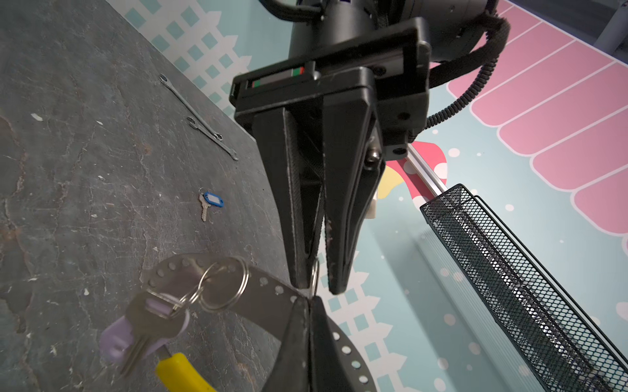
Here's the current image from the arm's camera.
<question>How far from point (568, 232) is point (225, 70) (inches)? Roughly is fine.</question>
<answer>36 in.</answer>
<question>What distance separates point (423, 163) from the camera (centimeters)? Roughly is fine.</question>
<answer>60 cm.</answer>
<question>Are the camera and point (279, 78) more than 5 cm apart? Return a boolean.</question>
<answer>True</answer>
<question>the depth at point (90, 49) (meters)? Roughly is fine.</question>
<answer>0.32 m.</answer>
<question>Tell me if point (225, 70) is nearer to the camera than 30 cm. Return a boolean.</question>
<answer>False</answer>
